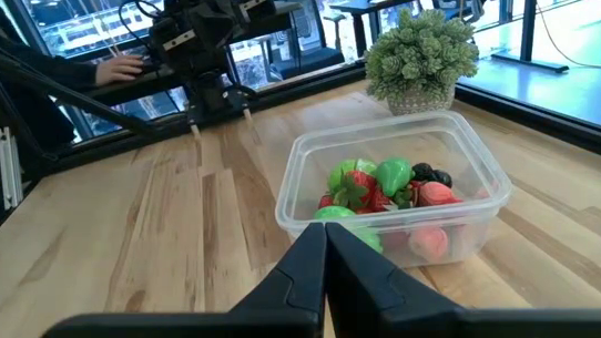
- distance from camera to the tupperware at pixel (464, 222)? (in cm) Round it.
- 24 cm
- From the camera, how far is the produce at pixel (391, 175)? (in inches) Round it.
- 13 in
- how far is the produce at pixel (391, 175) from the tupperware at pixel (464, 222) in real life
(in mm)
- 86 mm
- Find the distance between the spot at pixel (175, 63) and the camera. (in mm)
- 538 mm
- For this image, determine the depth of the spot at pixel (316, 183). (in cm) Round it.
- 41 cm
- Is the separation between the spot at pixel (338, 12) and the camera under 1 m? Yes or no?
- no
